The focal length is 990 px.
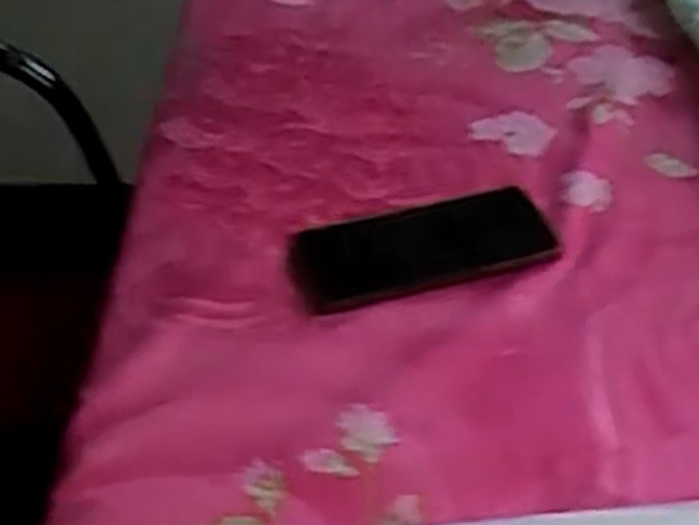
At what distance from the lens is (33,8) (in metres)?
1.054

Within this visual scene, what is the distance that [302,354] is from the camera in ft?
1.853

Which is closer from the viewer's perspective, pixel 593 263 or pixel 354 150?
pixel 593 263

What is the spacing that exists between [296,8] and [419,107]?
0.624 ft

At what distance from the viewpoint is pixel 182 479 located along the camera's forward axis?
0.509 m

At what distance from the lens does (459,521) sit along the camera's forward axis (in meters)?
0.479

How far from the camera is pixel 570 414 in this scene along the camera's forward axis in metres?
0.516

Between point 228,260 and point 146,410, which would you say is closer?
point 146,410

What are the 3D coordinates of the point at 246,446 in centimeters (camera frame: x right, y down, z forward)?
(-5.3, 9.5, 51.6)

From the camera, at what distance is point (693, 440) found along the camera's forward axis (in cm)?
50.6

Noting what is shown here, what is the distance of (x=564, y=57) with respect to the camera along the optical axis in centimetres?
78.1

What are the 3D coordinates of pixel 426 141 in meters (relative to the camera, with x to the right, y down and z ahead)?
(0.056, -0.088, 0.715)

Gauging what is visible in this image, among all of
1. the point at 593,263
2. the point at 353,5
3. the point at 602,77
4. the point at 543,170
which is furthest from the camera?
the point at 353,5

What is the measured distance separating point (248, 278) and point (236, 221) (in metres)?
0.061

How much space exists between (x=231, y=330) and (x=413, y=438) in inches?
5.28

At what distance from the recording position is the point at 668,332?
569 millimetres

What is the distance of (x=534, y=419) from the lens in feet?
1.699

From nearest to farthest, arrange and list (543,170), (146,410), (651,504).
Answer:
(651,504), (146,410), (543,170)

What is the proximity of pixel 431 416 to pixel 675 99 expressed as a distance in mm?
370

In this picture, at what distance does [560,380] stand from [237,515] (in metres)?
0.187

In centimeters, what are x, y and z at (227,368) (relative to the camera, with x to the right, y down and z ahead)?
(-6.9, 6.0, 56.5)

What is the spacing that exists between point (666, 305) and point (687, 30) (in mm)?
290
